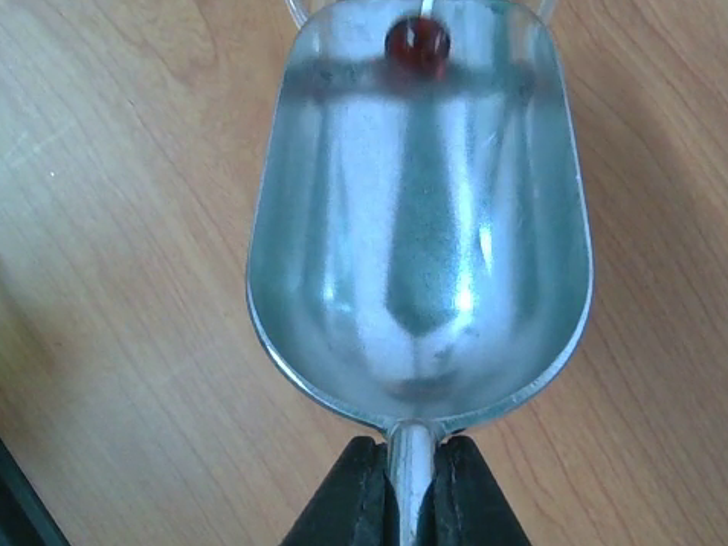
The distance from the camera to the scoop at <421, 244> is 11.8 centimeters.
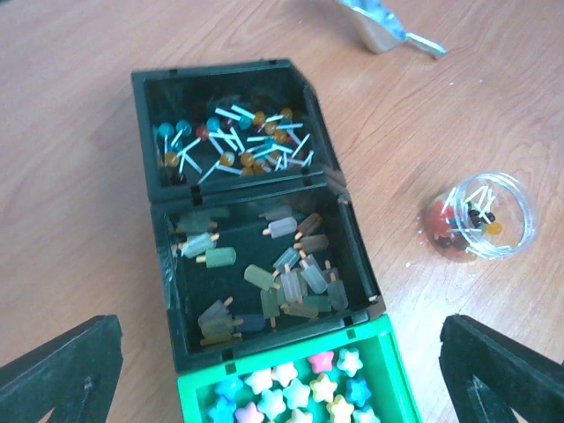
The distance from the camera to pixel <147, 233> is 32.4 centimeters.
